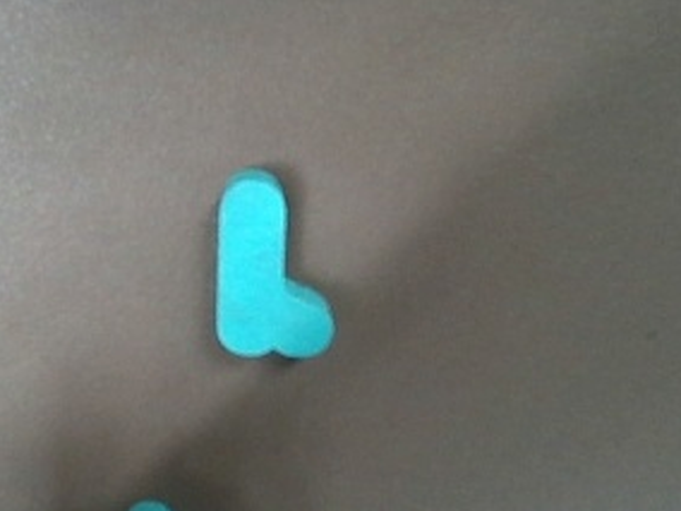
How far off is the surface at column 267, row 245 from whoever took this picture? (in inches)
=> 5.0in
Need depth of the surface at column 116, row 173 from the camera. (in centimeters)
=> 13.1cm
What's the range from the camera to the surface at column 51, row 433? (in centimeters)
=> 14.0cm
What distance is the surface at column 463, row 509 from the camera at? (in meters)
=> 0.151m
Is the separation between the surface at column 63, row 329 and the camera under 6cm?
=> no
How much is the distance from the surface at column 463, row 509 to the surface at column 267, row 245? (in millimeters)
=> 56mm
